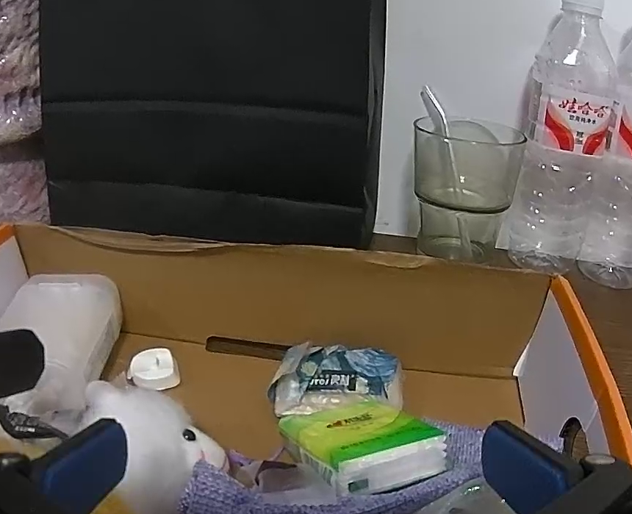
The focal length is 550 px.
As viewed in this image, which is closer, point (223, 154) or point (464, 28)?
point (223, 154)

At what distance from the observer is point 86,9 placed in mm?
344

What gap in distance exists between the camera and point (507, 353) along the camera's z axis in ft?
0.961

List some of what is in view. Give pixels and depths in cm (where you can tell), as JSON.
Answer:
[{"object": "crinkled blue-white snack packet", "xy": [339, 376], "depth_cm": 26.9}, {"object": "knitted lilac drawstring pouch", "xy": [305, 513], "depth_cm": 15.9}, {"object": "stemmed glass cup", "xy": [464, 184]}]

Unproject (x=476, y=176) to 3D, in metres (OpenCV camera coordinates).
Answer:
(0.115, -0.059, 0.380)

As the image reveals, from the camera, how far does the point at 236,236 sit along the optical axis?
39.1cm

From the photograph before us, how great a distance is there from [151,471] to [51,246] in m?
0.188

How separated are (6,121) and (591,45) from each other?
46.6cm

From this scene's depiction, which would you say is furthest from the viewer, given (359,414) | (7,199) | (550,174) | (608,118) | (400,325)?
(7,199)

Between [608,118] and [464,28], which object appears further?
[464,28]

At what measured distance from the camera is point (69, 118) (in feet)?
1.244

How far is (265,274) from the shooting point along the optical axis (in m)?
0.296

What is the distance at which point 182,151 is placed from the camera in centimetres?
37.6

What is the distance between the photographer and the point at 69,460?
9.7 centimetres

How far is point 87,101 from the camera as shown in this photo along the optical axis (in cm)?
37.4

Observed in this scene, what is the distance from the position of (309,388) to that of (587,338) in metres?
0.135

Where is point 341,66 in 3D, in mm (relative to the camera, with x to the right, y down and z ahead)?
(16, -117, 320)

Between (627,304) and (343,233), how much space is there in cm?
23.9
